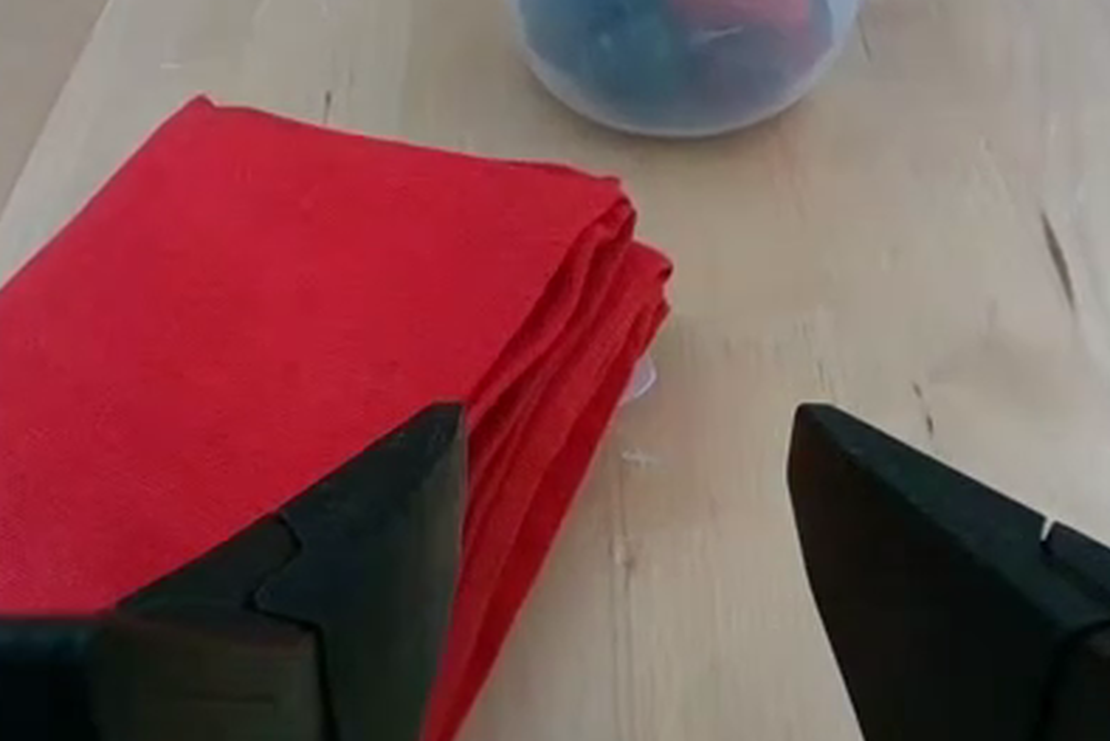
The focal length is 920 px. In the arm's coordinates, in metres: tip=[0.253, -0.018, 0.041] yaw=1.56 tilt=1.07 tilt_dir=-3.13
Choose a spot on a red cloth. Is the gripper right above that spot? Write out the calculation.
Red cloth: pixel (308, 280)
Spot straight below the gripper: (630, 622)
Error right in the picture: about -0.052 m
Error up in the picture: about 0.044 m
Picture right, in the arm's axes = (cos(yaw), sin(yaw)) = (cos(1.56), sin(1.56)) = (0.011, 1.000)
Picture up, in the arm's axes = (-sin(yaw), cos(yaw)) = (-1.000, 0.011)
Move = error right * picture right + error up * picture up = -0.052 * (0.011, 1.000) + 0.044 * (-1.000, 0.011) = (-0.045, -0.052) m
New position = tip + move = (0.253, -0.018) + (-0.045, -0.052) = (0.208, -0.070) m
Length of the move = sqrt((-0.045)^2 + (-0.052)^2) = 0.069 m
Lined up (within 0.02 m)? 0.069 >= 0.02, so no
